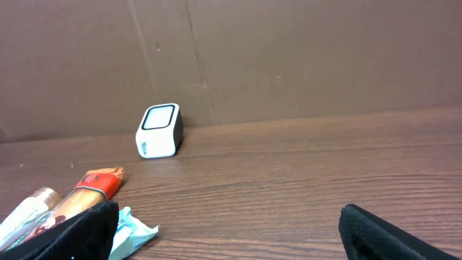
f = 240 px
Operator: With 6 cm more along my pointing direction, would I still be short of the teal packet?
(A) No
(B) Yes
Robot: (B)
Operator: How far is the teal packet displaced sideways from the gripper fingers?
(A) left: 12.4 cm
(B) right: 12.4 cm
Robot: (A)
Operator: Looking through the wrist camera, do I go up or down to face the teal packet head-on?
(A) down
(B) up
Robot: (A)
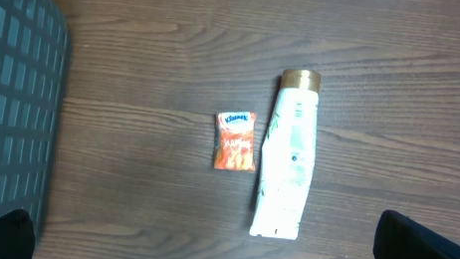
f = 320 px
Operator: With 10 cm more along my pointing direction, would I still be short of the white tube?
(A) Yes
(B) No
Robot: (A)
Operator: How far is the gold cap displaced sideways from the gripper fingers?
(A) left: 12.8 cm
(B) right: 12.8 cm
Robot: (B)
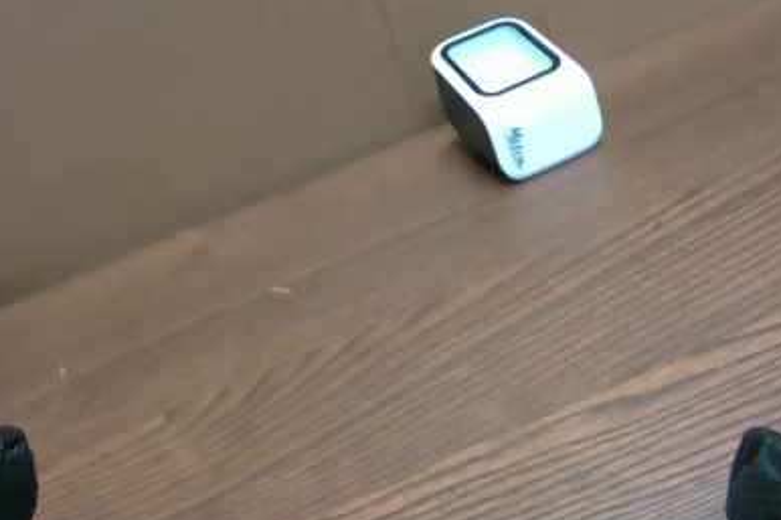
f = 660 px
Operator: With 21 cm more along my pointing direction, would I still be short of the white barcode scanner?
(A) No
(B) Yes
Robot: (B)
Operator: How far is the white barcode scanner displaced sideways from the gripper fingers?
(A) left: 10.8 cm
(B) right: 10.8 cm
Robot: (B)
